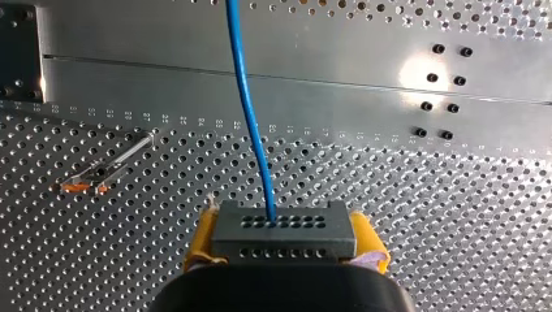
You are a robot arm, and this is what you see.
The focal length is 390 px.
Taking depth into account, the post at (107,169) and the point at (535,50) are 443 mm apart.
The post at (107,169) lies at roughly 324 mm from the camera.
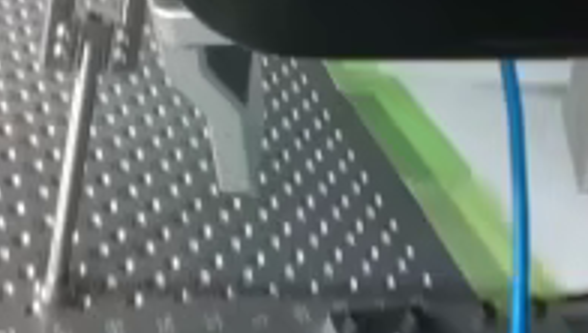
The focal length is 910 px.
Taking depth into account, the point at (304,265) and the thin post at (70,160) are 131 mm apart.
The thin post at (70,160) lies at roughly 339 mm from the camera.
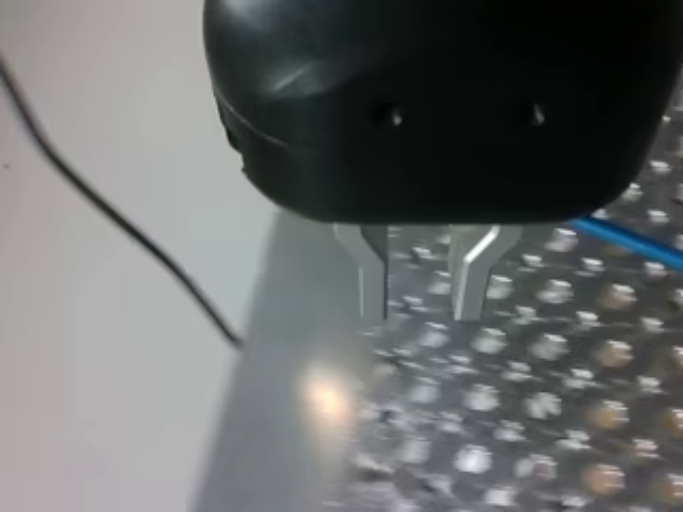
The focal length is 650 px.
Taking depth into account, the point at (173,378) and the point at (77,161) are 123 mm apart.
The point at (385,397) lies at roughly 225 mm from the camera.
